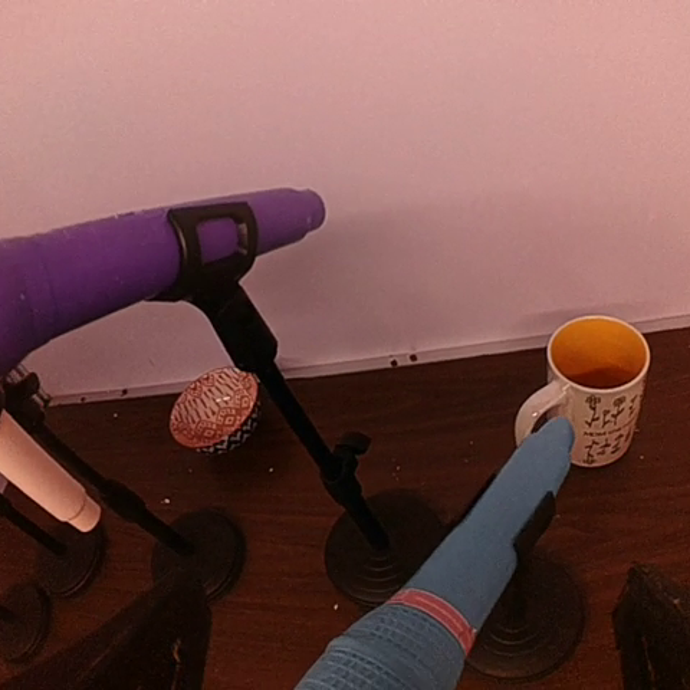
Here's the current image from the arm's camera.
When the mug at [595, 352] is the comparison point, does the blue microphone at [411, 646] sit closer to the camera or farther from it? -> Closer
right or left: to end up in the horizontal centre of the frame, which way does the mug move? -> Left
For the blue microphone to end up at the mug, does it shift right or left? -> Right
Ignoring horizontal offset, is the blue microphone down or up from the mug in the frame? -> Down
